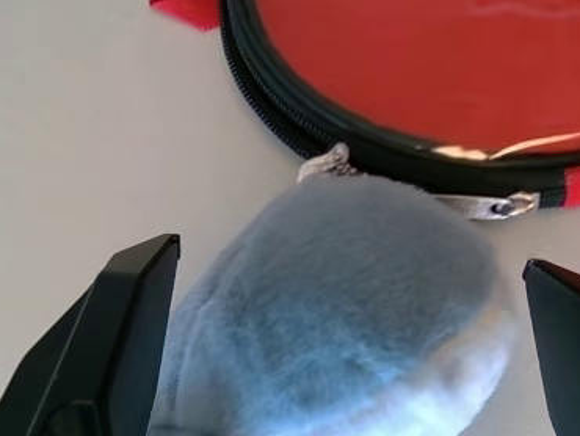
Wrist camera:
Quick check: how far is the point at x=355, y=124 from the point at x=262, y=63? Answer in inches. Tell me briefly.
About 1.5 in, straight-line.

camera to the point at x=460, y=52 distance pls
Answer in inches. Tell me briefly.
Maybe 8.1 in.

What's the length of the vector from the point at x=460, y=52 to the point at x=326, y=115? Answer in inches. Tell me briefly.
Best guess: 2.2 in.

